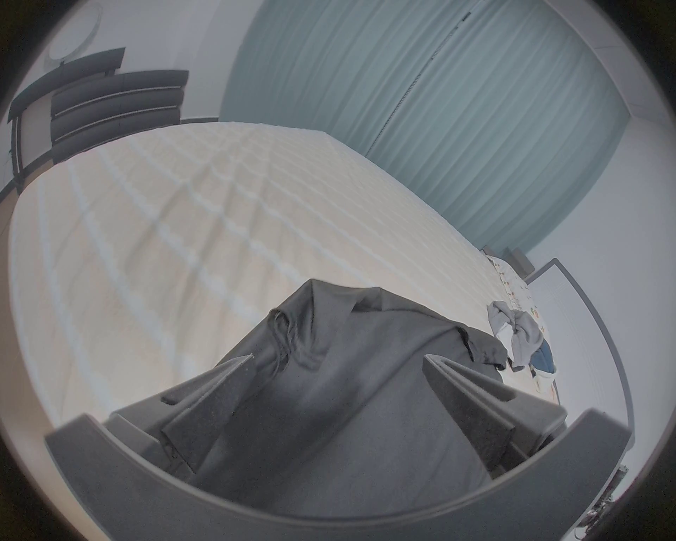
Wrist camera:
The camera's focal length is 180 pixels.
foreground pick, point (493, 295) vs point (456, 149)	Point (493, 295).
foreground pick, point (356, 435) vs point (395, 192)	Point (356, 435).
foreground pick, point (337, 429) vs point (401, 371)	Point (337, 429).
